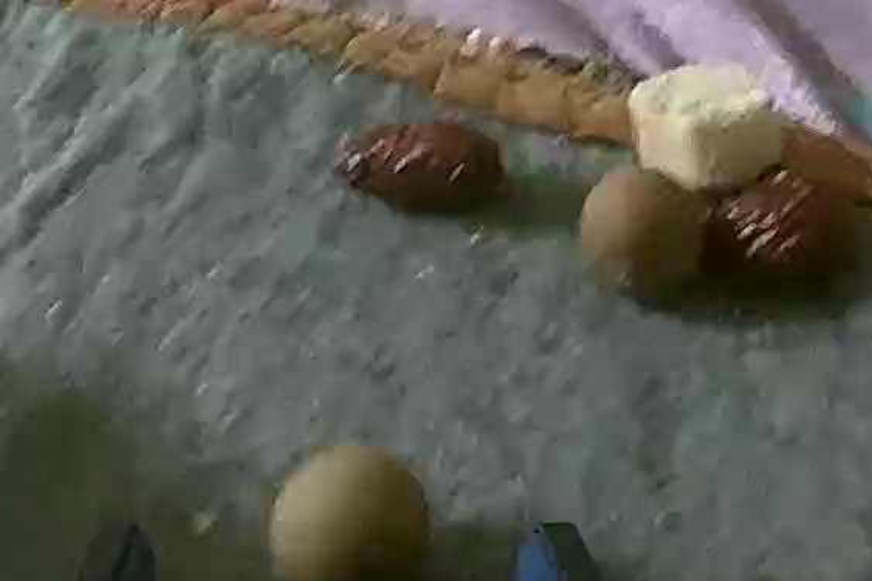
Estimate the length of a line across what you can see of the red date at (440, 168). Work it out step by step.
Physical size ≈ 3.3 cm
Edge pixels: (335, 168), (505, 168)
Size in pixels = 505 - 335 = 170 px
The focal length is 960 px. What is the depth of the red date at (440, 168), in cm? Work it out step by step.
Distance from the camera = focal length × physical size / size in pixels = 960 × 3.3 / 170 = 18.6 cm
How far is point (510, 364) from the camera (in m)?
0.159
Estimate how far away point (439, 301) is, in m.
0.170
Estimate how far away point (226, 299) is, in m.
0.178
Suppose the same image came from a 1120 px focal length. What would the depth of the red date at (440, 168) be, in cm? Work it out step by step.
Distance from the camera = focal length × physical size / size in pixels = 1120 × 3.3 / 170 = 21.7 cm
